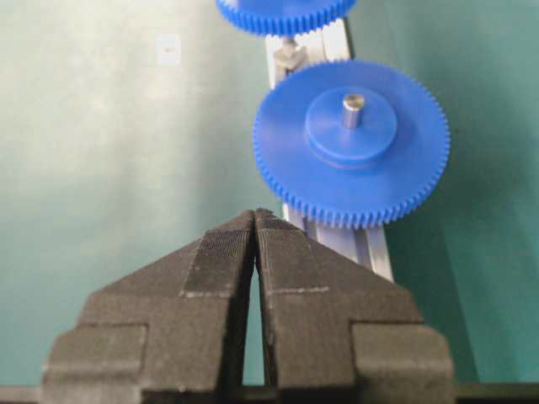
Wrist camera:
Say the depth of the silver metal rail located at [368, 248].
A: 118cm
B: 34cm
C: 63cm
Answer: B
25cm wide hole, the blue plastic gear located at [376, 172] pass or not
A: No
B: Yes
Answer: B
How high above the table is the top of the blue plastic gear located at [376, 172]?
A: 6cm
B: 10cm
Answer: A
